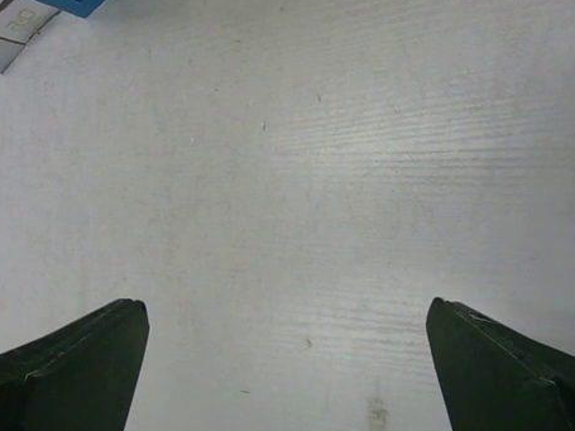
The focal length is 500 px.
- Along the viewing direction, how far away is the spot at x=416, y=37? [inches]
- About 10.1 in.
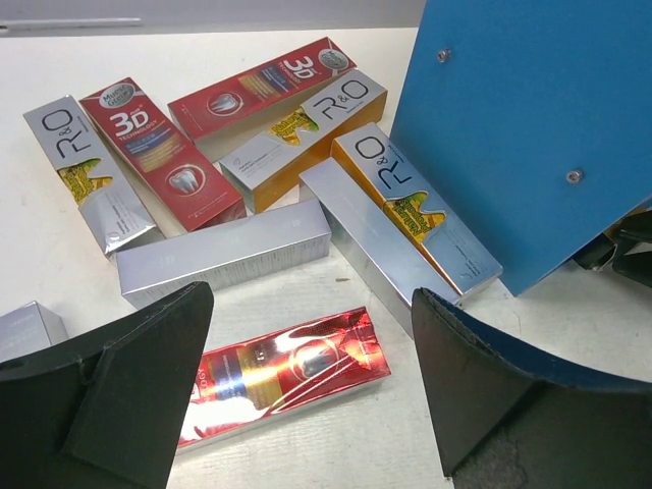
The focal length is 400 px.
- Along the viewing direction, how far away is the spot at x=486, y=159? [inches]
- About 12.1 in.
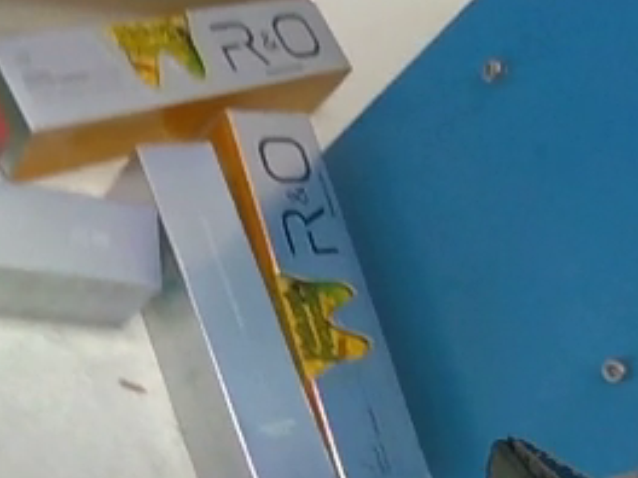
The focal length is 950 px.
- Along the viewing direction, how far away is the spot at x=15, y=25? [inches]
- About 17.0 in.
